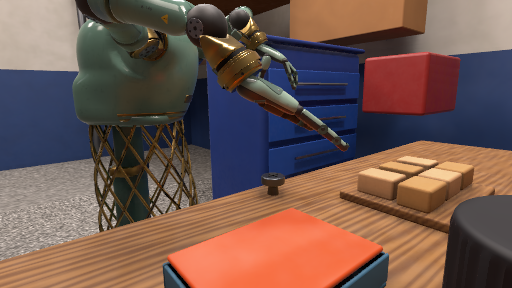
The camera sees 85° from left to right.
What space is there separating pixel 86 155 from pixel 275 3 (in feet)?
12.862

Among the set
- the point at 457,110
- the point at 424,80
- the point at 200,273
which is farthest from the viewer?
the point at 457,110

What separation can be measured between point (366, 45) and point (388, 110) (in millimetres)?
1358

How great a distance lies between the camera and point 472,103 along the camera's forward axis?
2.101m

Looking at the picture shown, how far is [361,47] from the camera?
2733 mm

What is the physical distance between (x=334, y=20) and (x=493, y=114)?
1357 mm

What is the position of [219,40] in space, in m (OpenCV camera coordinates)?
(-0.046, -0.130, 0.351)

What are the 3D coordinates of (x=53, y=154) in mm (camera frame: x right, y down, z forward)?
(-3230, 167, 4446)

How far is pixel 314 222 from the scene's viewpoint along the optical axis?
39.8cm

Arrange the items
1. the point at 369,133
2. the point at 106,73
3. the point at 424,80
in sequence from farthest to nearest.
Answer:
1. the point at 369,133
2. the point at 424,80
3. the point at 106,73

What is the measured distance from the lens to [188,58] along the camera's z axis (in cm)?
80.8

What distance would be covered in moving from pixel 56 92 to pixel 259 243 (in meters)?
5.175

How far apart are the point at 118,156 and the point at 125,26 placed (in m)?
0.488

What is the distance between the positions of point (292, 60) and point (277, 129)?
0.407m

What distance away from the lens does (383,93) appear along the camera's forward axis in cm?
161.6

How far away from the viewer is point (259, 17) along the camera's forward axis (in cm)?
381.6

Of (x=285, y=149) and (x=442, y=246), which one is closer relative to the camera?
(x=442, y=246)

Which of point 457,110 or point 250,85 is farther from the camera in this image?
point 457,110

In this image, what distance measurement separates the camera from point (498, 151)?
1077mm

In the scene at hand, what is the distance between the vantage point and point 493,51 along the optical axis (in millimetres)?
1971

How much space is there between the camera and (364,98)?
5.614 feet

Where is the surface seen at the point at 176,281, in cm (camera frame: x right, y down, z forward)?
(-8.4, 14.5, 29.4)

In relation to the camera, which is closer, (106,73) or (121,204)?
(106,73)
